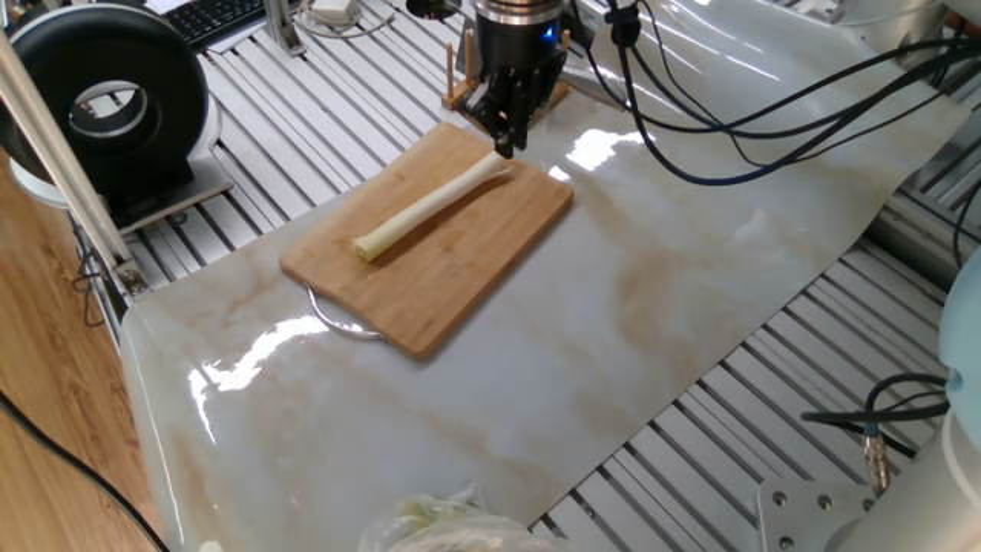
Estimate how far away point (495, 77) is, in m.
0.64
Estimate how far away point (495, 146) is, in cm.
73.6
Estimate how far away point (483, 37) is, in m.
0.62
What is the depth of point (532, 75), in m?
0.67
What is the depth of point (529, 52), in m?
0.62
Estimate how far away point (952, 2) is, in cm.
36.0
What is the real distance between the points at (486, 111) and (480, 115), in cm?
0.8
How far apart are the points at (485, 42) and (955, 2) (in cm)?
36.6
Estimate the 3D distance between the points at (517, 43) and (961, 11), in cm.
33.8
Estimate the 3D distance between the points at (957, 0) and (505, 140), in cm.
42.7
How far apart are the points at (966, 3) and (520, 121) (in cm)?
42.7
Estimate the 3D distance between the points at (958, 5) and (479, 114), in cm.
38.4
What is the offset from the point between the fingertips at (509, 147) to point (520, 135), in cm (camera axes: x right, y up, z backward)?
1.1, 1.0, 1.5
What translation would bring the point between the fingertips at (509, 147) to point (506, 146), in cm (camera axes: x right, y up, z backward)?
-0.4, -0.2, 2.1
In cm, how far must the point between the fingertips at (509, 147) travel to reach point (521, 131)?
2.8
